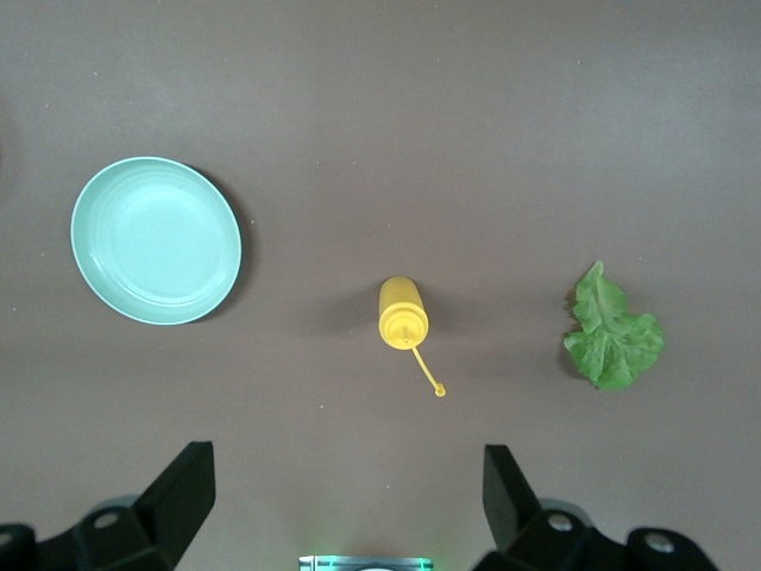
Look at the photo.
> After a 17 cm push forward along its pointing axis, is the end effector still shy of the yellow squeeze bottle?
yes
> Does aligning the hand with the yellow squeeze bottle involve moving right?
yes
